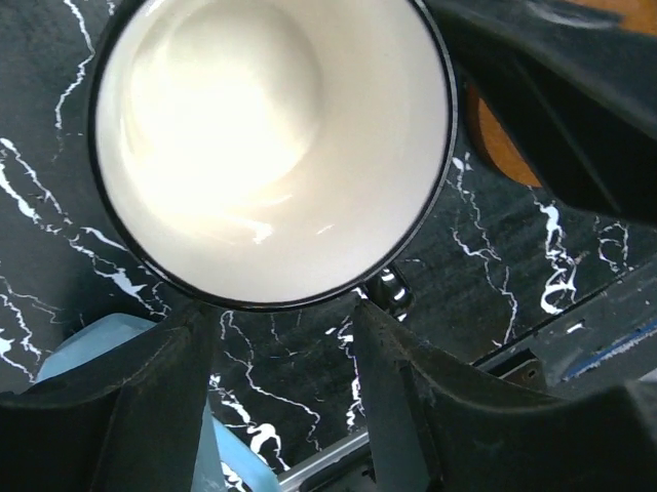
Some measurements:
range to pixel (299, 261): 0.128 m.
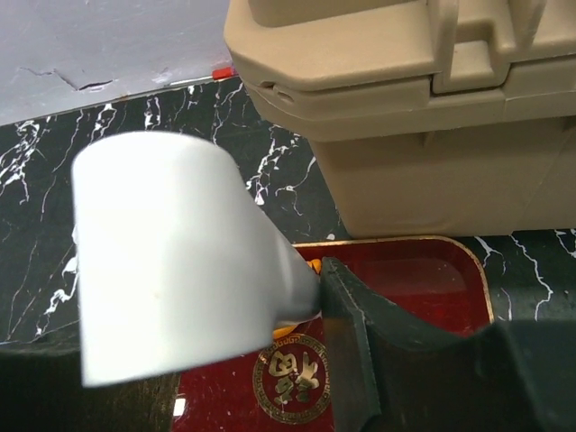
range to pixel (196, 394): 0.260 m.
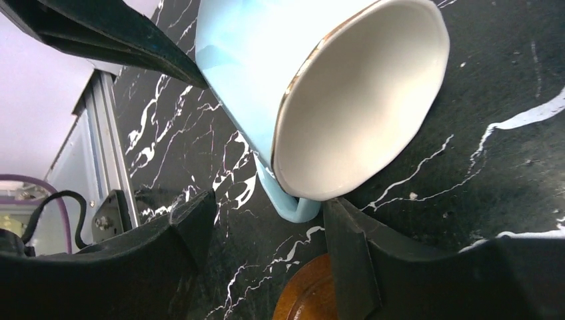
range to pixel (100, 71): 0.433 m.
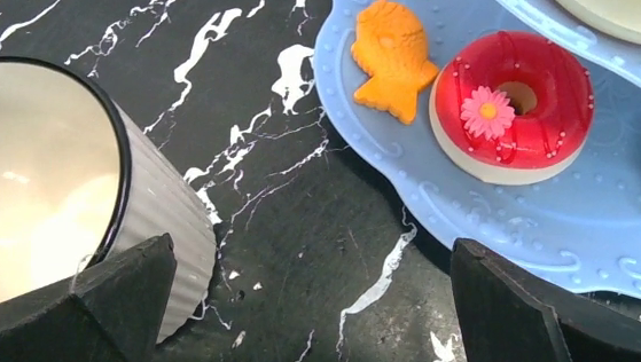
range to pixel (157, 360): 0.211 m.
